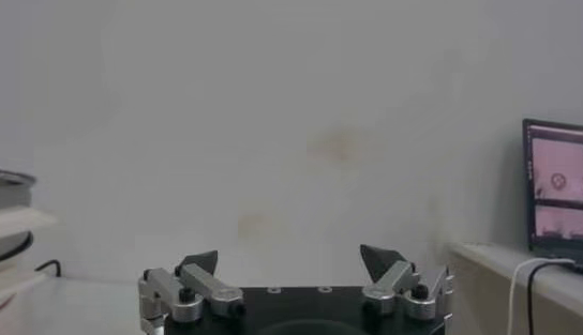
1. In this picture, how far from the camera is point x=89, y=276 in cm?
65.8
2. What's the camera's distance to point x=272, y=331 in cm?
13.2
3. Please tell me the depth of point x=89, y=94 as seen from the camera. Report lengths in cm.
65.7
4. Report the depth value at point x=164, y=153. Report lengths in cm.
66.1
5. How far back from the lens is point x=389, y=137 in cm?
68.5
